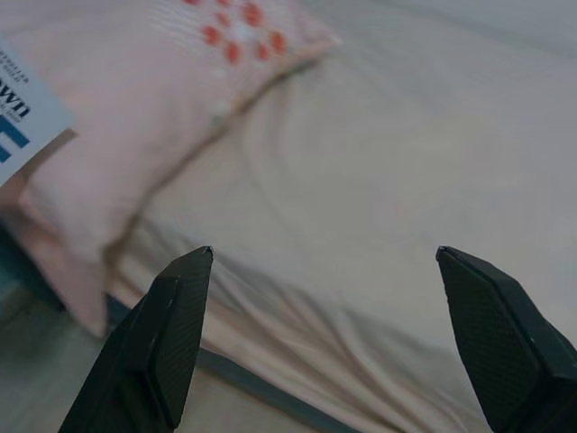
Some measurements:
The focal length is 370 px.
What depth does the camera see the spot at pixel (116, 59) at in cm? Just the number.
Answer: 33.3
What depth does the camera see the spot at pixel (345, 330) at in cm? Just the number.
Answer: 32.9
Next, the distance between the spot at pixel (120, 202) and the spot at pixel (416, 369). I need it in cm. Just the number.
Answer: 29.4
What distance is the spot at pixel (120, 202) from the camera at in cm? Just the number.
Answer: 31.9
Say the depth of the spot at pixel (315, 263). I need it in cm. Just the number.
Answer: 35.6
